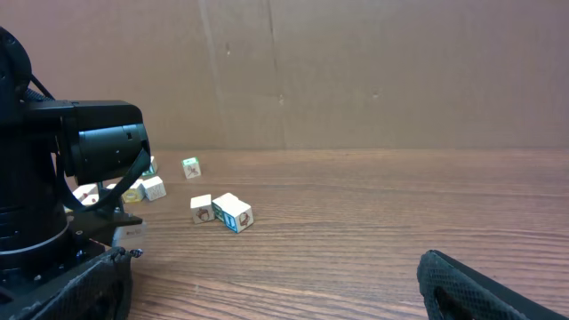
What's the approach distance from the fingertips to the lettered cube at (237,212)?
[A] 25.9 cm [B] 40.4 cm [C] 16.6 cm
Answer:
A
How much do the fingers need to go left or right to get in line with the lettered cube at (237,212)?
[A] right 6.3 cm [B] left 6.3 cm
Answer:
B
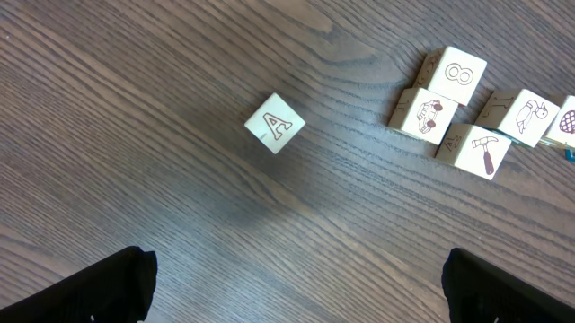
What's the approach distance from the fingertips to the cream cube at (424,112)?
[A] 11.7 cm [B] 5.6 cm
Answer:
A
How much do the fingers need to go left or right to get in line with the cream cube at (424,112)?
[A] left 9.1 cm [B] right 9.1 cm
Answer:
B
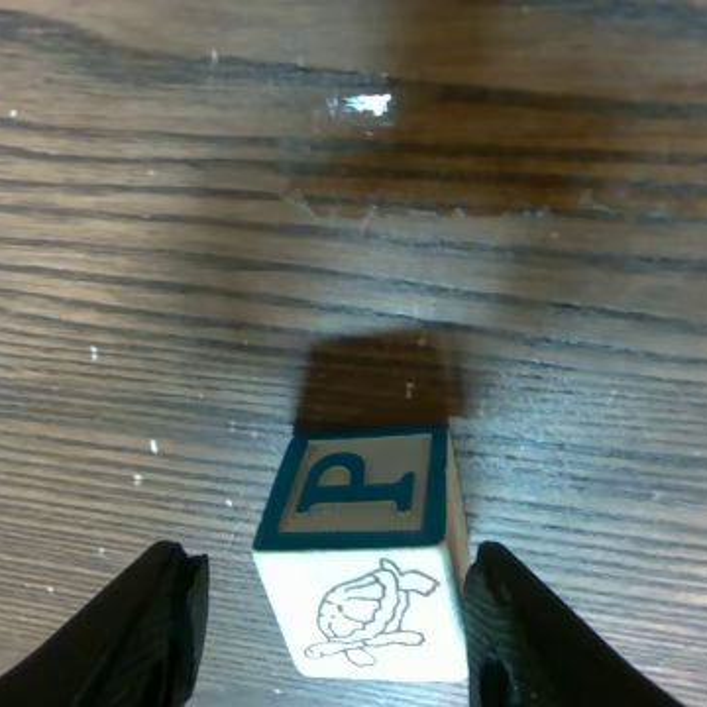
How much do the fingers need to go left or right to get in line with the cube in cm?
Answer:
Right 0.8 cm
